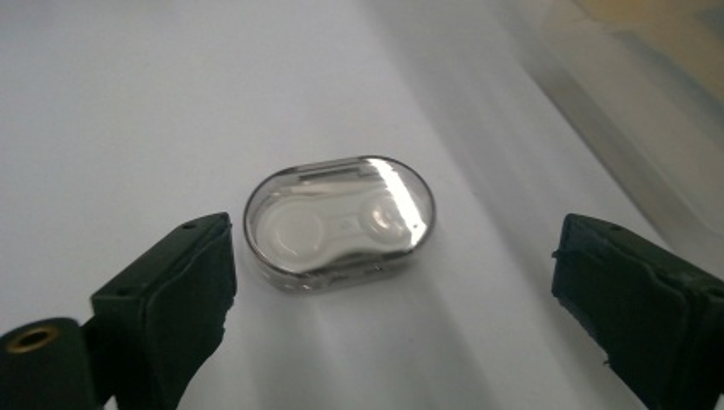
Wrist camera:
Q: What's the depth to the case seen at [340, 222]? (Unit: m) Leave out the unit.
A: 0.136
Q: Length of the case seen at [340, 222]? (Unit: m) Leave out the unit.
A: 0.069
